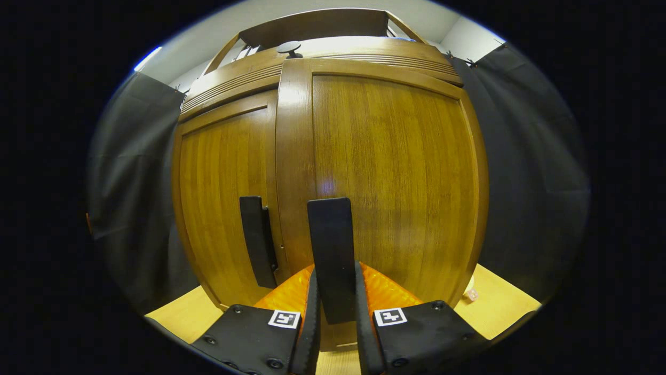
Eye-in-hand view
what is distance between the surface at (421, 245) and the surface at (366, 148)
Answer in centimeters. About 14.3 cm, straight-line.
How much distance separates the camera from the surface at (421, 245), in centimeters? About 17.6 cm from the camera.
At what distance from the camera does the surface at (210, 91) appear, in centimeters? Its depth is about 22.2 cm.
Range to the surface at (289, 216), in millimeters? Around 148 mm.
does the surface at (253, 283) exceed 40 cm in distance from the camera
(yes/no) No.
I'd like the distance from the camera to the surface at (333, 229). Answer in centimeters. It's roughly 11.5 cm from the lens.
